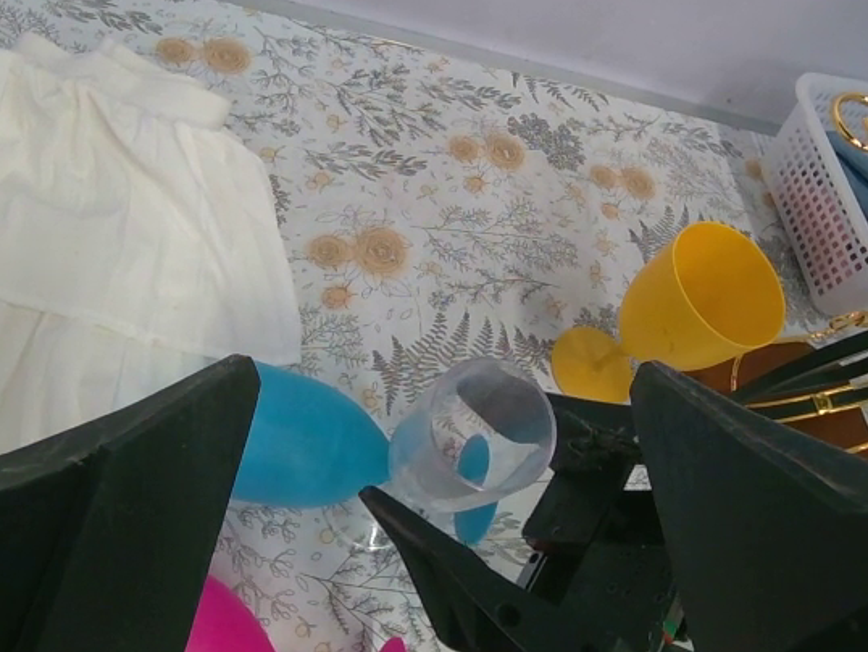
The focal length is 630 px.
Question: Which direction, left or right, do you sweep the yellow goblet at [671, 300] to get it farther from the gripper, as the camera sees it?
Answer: Right

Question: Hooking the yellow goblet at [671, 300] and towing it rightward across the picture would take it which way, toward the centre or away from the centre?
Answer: Away from the centre

